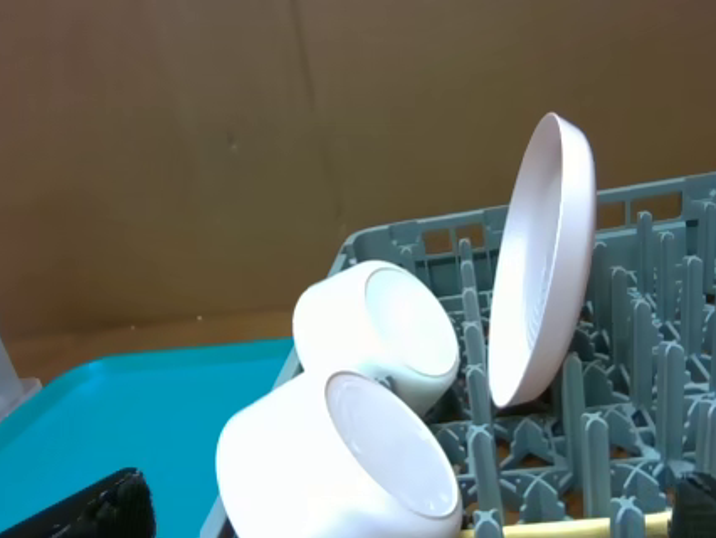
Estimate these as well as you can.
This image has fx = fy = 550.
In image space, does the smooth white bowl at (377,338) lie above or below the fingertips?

In the shot, the smooth white bowl at (377,338) is above the fingertips.

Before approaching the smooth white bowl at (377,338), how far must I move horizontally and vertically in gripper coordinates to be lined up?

The gripper should go 2.1 centimeters to the left and 8.2 centimeters down.

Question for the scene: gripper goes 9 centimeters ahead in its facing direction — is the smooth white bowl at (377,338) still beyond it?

yes

